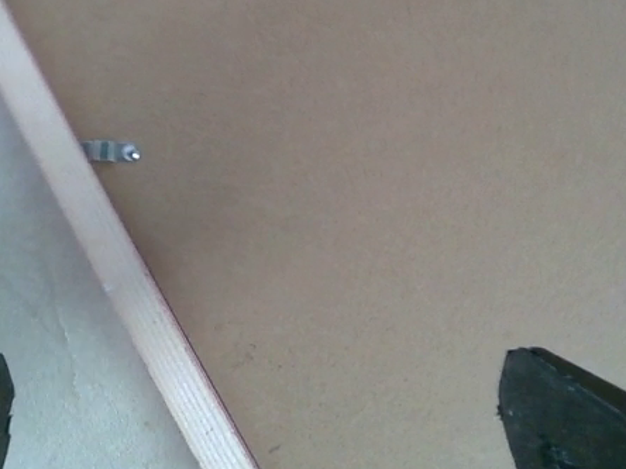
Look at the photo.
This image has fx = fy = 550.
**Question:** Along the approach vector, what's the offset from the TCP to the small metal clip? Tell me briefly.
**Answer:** Close to 11.9 cm.

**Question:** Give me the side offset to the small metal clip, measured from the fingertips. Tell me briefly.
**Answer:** Should be 5.3 cm left.

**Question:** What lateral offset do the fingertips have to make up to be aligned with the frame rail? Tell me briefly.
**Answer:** For the frame rail: 5.7 cm left.

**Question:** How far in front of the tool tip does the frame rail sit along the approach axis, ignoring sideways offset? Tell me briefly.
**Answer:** 9.7 cm ahead.

